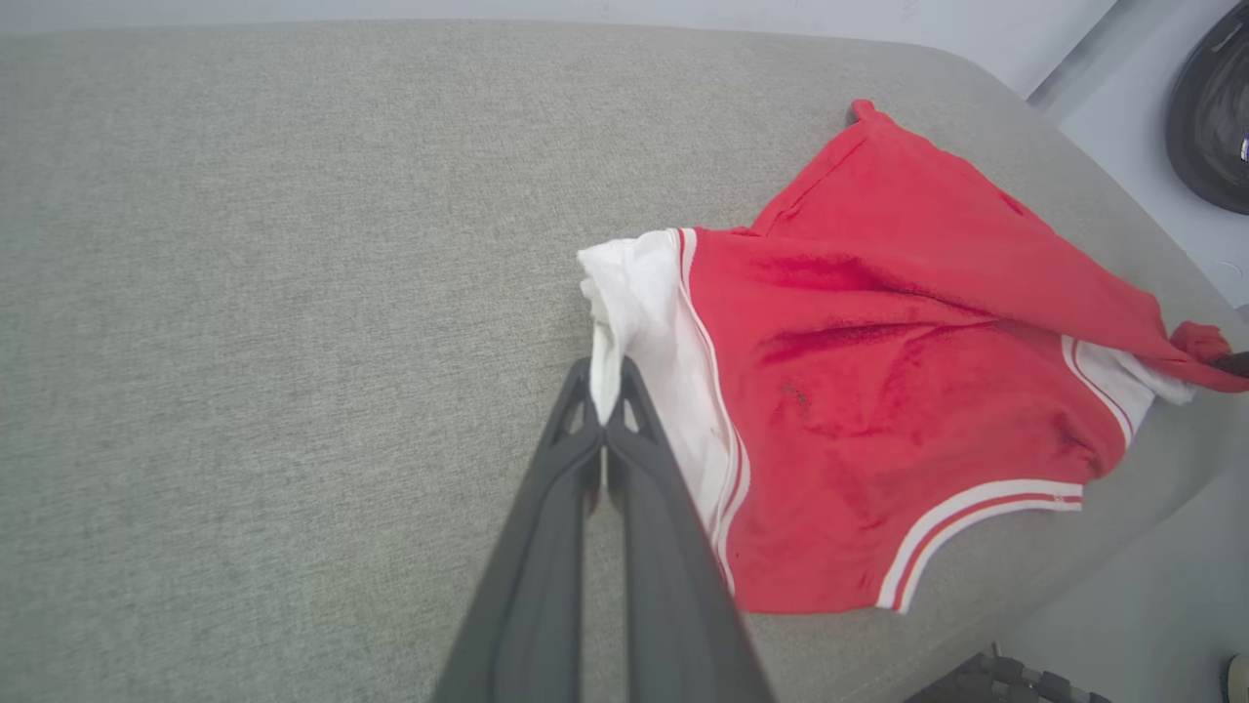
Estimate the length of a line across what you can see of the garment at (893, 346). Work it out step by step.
Physical size: about 22.0 cm
Edges: (796, 179), (993, 515)
Apparent size = sqrt((993 - 796)^2 + (515 - 179)^2) = 389 px
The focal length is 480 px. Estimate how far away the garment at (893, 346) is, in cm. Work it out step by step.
Depth = focal length * physical size / apparent size = 480 * 22.0 / 389 = 27.1 cm
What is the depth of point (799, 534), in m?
0.201
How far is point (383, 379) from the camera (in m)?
0.197
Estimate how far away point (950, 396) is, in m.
0.254
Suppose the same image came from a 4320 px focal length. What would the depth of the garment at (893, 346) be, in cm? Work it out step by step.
Depth = focal length * physical size / apparent size = 4320 * 22.0 / 389 = 244.3 cm
